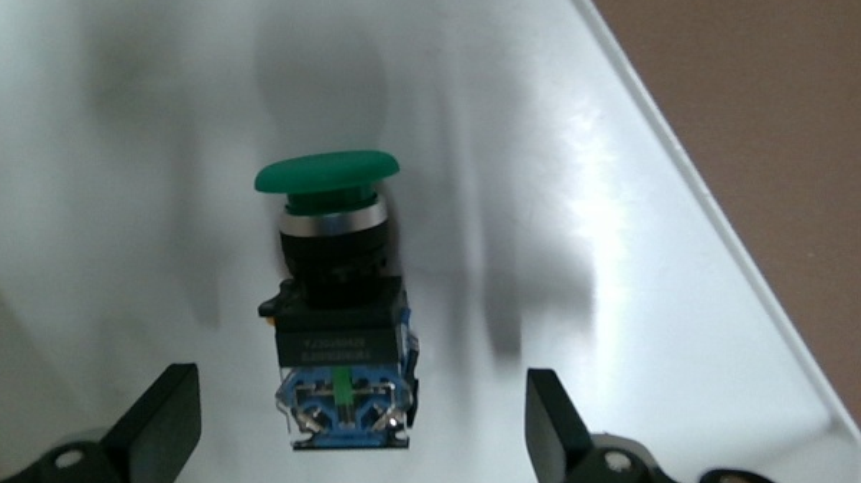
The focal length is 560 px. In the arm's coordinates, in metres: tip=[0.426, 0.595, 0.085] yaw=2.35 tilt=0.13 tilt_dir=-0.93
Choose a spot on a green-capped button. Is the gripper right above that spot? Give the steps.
Green-capped button: pixel (337, 292)
Spot straight below the gripper: (367, 381)
Offset right in the picture ≈ -0.005 m
Offset up in the picture ≈ 0.030 m
Picture right, in the arm's axes = (cos(yaw), sin(yaw)) = (cos(2.35), sin(2.35)) = (-0.703, 0.711)
Picture up, in the arm's axes = (-sin(yaw), cos(yaw)) = (-0.711, -0.703)
Move = offset right × picture right + offset up × picture up = -0.005 × (-0.703, 0.711) + 0.030 × (-0.711, -0.703) = (-0.018, -0.025) m
Goal = tip + move = (0.426, 0.595) + (-0.018, -0.025) = (0.408, 0.570) m
Distance to move = √((-0.018)² + (-0.025)²) = 0.031 m
Lined up (within 0.02 m)? 0.031 ≥ 0.02, so no
